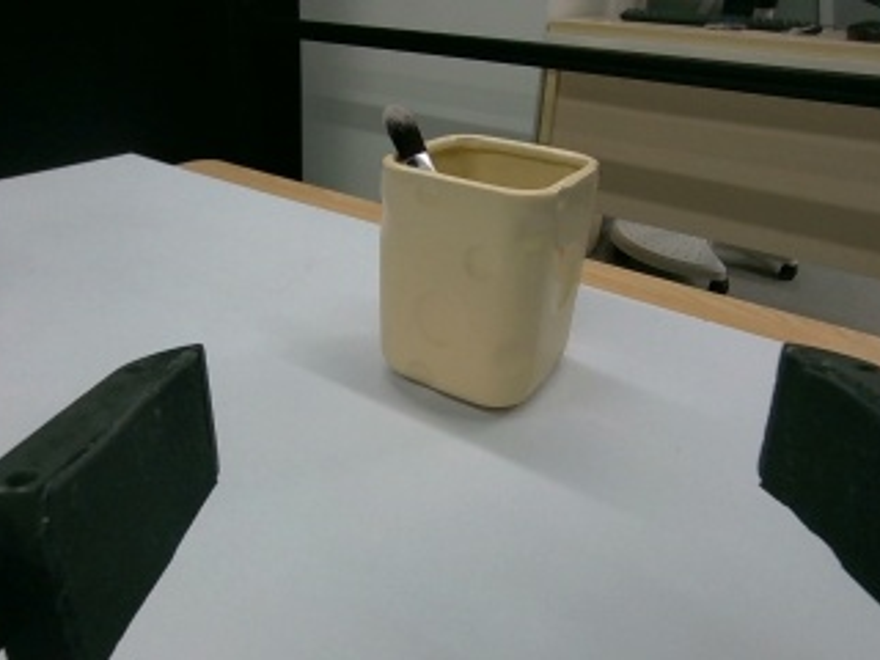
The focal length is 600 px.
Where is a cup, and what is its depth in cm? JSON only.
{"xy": [488, 224], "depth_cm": 23.3}
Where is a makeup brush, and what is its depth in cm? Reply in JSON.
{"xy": [402, 130], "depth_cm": 26.2}
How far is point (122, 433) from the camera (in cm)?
6.7
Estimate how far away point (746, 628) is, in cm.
19.0
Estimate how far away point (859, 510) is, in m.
0.073
